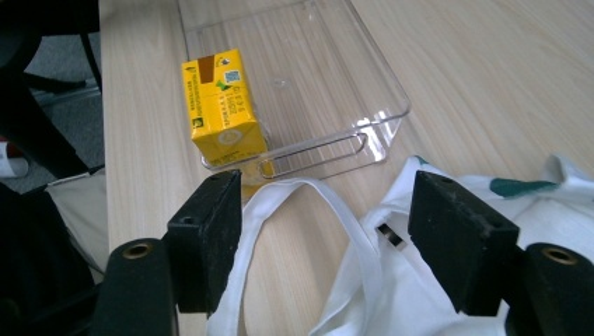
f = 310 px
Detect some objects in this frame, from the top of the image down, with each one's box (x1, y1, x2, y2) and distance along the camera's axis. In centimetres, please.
clear plastic tray: [179, 0, 409, 185]; 32.4 cm
yellow juice box: [182, 49, 268, 167]; 18.0 cm
white fabric bag: [207, 157, 594, 336]; 22.1 cm

